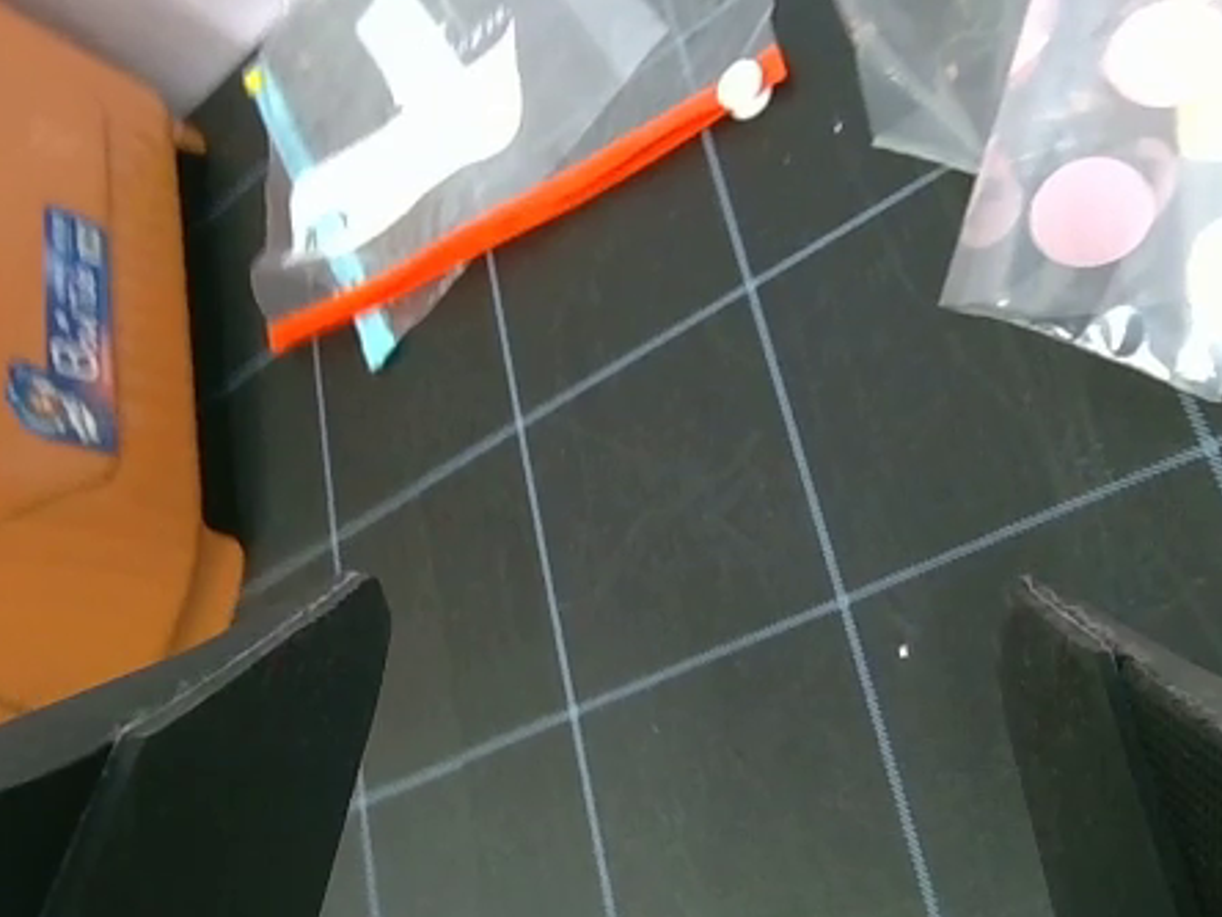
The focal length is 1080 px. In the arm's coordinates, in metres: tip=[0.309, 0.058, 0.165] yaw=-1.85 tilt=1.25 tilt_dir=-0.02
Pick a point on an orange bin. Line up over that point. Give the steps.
Orange bin: at (20, 554)
Going straight down, the gripper lands at: (1059, 692)
Offset right in the picture ≈ -0.341 m
Offset up in the picture ≈ 0.056 m
Picture right, in the arm's axes = (cos(yaw), sin(yaw)) = (cos(-1.85), sin(-1.85)) = (-0.276, -0.961)
Picture up, in the arm's axes = (-sin(yaw), cos(yaw)) = (0.961, -0.276)
Move = offset right * picture right + offset up * picture up = -0.341 * (-0.276, -0.961) + 0.056 * (0.961, -0.276) = (0.148, 0.312) m
Target = tip + move = (0.309, 0.058) + (0.148, 0.312) = (0.457, 0.370) m
Length of the move = sqrt(0.148^2 + 0.312^2) = 0.345 m
Already lined up (within 0.02 m)? 0.345 >= 0.02, so no
